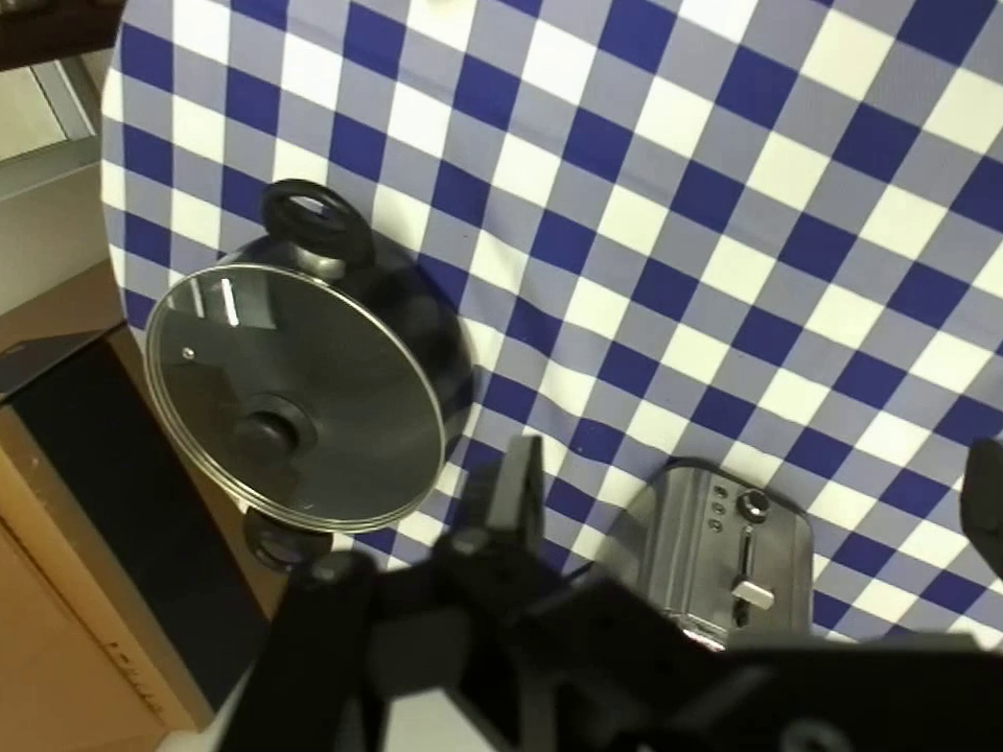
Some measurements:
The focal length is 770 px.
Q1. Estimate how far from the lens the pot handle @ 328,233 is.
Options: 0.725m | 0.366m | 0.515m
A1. 0.515m

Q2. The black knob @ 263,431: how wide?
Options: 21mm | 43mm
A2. 43mm

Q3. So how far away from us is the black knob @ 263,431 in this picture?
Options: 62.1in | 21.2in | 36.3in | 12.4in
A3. 21.2in

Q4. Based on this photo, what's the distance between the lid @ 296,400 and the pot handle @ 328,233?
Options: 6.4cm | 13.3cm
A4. 13.3cm

